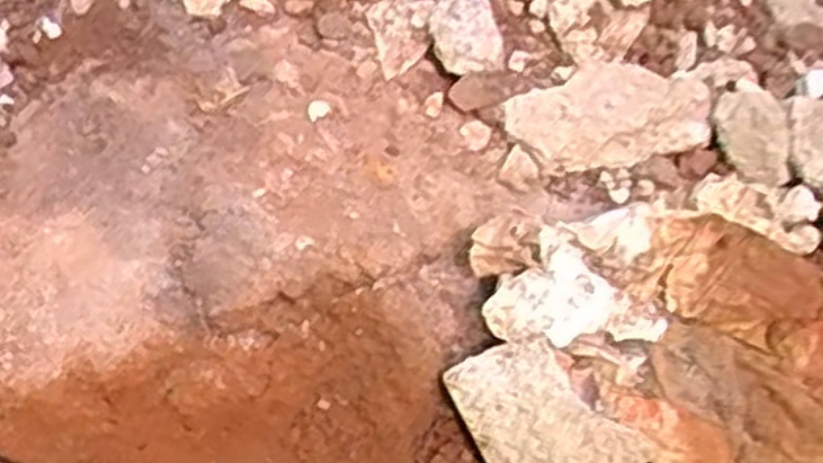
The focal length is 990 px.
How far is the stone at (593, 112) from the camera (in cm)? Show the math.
Edge pixels: (502, 126), (711, 105)
Actual span ≈ 14.8 cm
Span in pixels = √((711 - 502)² + (126 - 105)²) = 210 px
Depth = focal length · actual span / span in pixels = 990 · 14.8 / 210 = 69.8 cm
